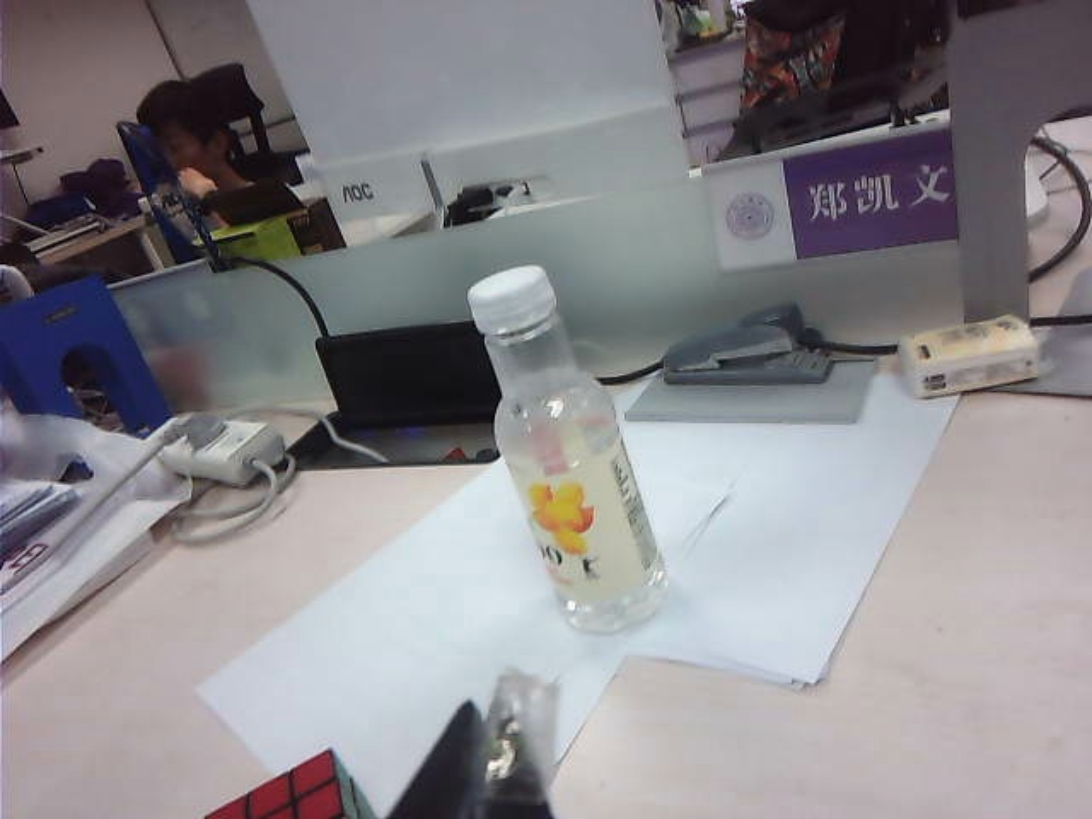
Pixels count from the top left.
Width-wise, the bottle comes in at 6 cm.
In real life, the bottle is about 20 cm long.
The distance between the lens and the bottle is 38 cm.
